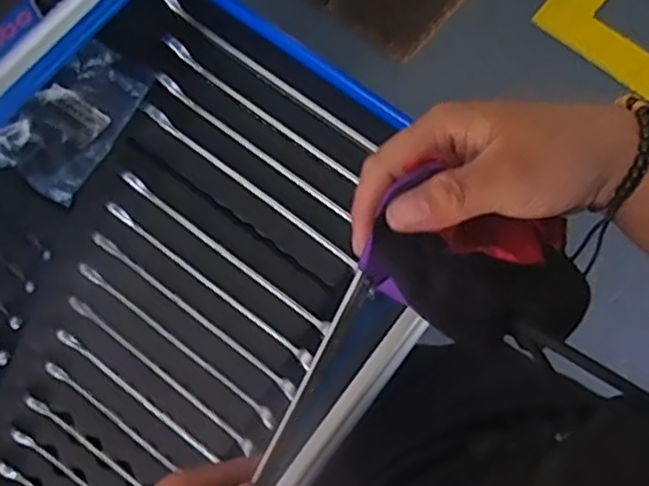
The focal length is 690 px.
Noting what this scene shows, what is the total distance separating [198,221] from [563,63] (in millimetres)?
1243

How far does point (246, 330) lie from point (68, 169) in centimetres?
19.8

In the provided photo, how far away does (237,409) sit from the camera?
52.8cm

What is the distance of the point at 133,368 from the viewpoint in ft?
1.761

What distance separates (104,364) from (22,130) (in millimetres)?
208

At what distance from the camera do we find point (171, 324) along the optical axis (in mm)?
547

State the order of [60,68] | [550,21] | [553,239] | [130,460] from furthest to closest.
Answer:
[550,21] > [60,68] > [130,460] > [553,239]

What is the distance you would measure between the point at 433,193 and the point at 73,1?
1.115ft

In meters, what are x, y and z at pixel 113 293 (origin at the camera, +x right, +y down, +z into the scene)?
(-0.168, 0.041, 0.548)

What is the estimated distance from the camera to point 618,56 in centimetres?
153.2

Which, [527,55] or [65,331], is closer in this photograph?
[65,331]

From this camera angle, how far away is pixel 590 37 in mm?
1526

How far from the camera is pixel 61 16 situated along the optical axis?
0.500m

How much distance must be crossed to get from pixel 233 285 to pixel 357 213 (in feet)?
0.760

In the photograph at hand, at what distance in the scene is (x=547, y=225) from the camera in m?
0.345

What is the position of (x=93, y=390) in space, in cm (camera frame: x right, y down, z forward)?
(-17.8, 11.4, 53.1)

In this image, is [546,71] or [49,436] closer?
[49,436]

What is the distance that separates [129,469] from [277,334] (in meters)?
0.149

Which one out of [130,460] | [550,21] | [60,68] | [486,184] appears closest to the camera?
[486,184]

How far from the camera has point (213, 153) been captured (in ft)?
1.923

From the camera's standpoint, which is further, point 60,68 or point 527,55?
point 527,55

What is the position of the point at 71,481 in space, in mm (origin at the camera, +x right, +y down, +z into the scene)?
(-189, 178, 512)

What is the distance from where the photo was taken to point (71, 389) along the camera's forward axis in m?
0.529
